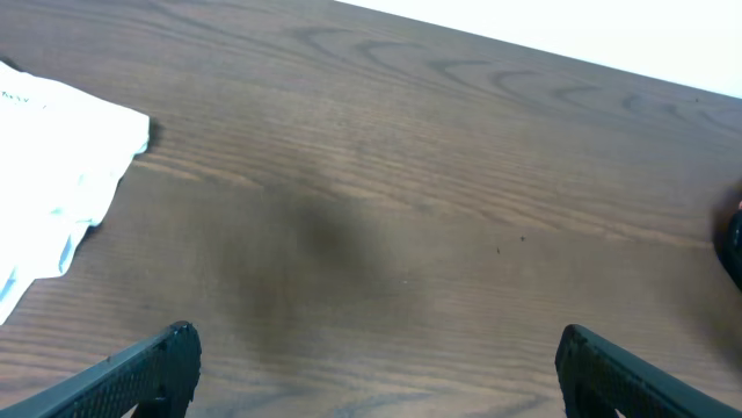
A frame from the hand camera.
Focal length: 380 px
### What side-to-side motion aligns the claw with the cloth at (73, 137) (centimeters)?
26.1 to the left

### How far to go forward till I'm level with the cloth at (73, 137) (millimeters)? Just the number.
246

